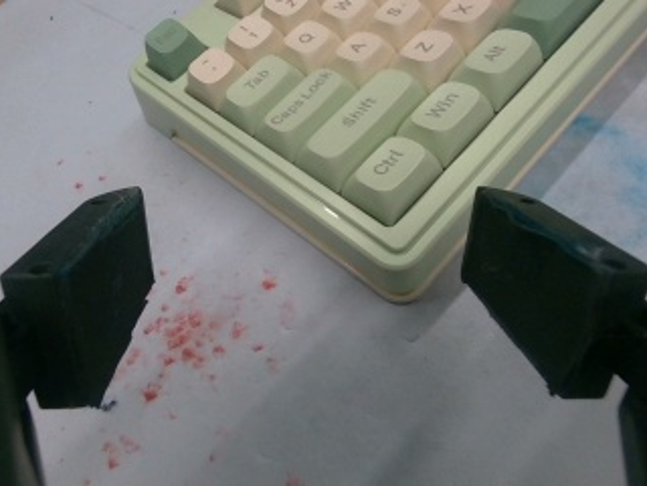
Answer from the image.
The estimated distance from the Ctrl key located at <387, 173> to the spot at pixel <221, 448> is 8.8 cm.
From the lens, the Ctrl key located at <387, 173> is about 11.7 cm away.
The spot at pixel <273, 383> lies at roughly 12.6 cm from the camera.
The z-distance from the camera to the spot at pixel <354, 464> is 11.1 cm.
The range from the camera to the spot at pixel <221, 448> is 12.0 cm.
The spot at pixel <69, 436> lies at a distance from the spot at pixel <625, 163> of about 18.7 cm.
distance from the spot at pixel <478, 122> to the spot at pixel <496, 375> is roughly 6.8 cm
By my estimate, the spot at pixel <496, 375> is 11.5 cm from the camera.
